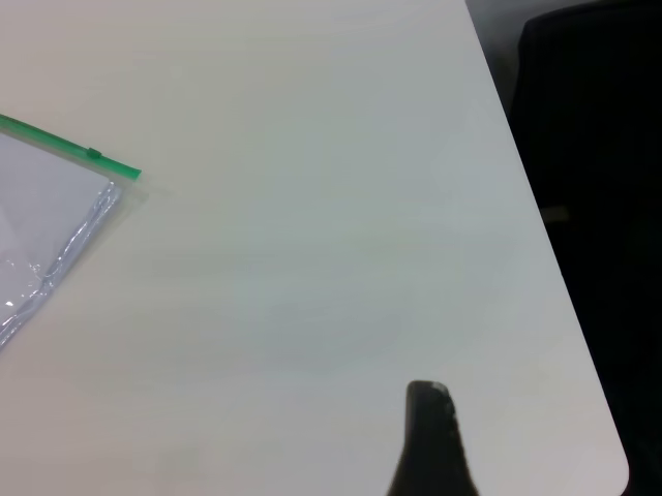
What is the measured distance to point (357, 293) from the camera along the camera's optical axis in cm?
51.0

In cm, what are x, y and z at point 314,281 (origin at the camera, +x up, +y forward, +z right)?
(-2.3, 51.3, -0.9)

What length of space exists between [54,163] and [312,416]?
1.036 ft

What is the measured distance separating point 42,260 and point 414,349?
11.88 inches

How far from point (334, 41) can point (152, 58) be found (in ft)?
0.610

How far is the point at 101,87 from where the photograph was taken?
0.604 m

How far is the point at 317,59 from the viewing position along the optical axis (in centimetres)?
64.5

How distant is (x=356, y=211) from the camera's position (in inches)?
21.73

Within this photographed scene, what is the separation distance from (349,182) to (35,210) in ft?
0.875

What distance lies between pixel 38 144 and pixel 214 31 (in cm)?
21.3

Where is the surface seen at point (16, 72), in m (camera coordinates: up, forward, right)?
(0.173, 0.606, -0.295)

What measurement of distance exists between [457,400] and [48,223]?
0.357 m

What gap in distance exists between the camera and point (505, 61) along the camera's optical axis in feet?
2.734

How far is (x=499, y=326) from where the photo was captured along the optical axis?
0.505 m

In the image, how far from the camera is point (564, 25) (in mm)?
777

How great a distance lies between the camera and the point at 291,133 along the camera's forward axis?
0.592 m

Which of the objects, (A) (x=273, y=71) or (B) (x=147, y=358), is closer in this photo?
(B) (x=147, y=358)

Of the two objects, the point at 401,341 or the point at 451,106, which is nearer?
the point at 401,341

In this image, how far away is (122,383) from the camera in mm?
459

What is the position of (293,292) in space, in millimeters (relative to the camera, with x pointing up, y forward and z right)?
(-32, 506, -26)

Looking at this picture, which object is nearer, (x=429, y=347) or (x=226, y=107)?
(x=429, y=347)
